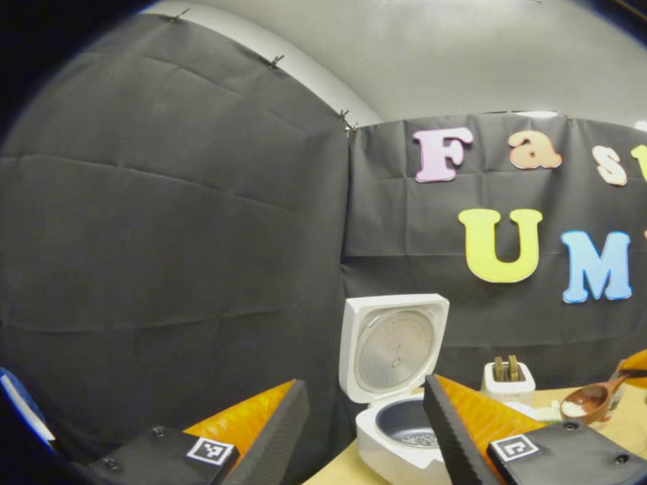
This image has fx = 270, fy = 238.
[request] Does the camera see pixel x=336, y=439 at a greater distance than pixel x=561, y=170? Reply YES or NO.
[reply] YES
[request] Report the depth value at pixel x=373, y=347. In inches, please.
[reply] 17.8 inches
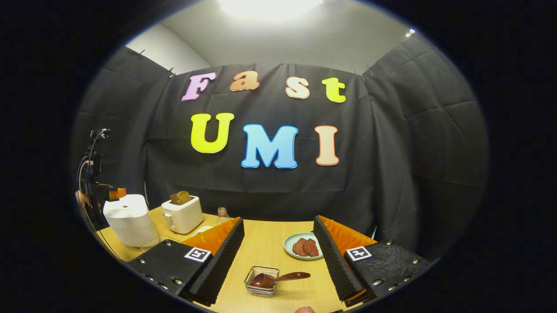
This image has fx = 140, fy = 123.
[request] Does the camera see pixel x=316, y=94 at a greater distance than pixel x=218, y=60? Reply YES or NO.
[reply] NO
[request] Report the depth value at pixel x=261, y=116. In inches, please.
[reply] 38.6 inches
